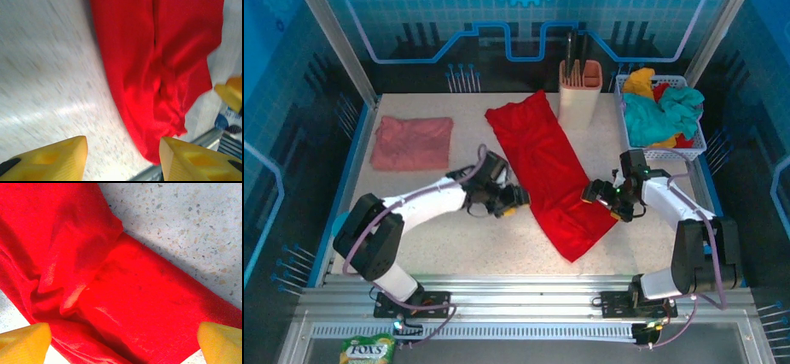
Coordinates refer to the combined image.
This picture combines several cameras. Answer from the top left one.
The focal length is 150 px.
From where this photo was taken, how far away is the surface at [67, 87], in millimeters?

roughly 138 millimeters

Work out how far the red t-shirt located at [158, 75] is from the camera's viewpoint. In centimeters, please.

roughly 19.3 centimeters

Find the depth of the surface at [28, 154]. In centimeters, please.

roughly 6.7 centimeters

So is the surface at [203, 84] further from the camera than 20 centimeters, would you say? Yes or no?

yes

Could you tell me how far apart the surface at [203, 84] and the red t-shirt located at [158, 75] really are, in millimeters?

roughly 157 millimeters

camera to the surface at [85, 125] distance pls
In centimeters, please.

roughly 16.7 centimeters

